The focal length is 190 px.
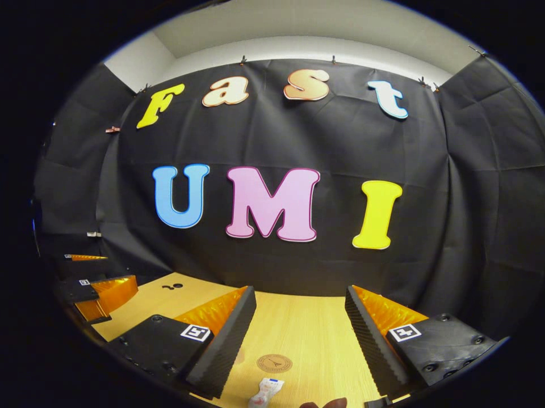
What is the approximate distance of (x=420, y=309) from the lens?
0.516 m

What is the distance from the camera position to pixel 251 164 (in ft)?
2.433

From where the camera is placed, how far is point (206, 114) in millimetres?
743

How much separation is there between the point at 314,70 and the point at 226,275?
1256mm

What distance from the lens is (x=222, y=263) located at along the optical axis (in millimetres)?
787

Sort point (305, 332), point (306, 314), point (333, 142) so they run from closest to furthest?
point (305, 332)
point (306, 314)
point (333, 142)

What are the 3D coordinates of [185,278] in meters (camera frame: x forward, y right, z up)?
(0.831, -0.486, -0.443)

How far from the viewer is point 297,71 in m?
0.709

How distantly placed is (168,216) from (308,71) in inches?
41.91

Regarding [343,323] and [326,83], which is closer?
[343,323]

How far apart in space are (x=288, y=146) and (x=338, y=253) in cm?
53.9

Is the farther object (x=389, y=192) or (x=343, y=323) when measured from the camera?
(x=389, y=192)

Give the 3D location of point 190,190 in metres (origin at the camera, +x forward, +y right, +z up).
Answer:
(0.742, -0.361, 0.067)

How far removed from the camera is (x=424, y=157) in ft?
1.928

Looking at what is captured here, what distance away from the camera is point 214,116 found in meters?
0.748

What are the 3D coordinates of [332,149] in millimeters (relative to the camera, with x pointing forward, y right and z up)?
(678, 235, 254)

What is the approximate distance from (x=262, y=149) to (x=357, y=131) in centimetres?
40.9

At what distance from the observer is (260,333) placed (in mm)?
452

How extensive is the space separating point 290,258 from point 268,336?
383mm

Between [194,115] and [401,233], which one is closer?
[401,233]

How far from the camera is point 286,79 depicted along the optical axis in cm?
70.9

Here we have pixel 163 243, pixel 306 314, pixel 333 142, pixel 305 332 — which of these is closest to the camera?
pixel 305 332

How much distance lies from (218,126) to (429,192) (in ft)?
3.337
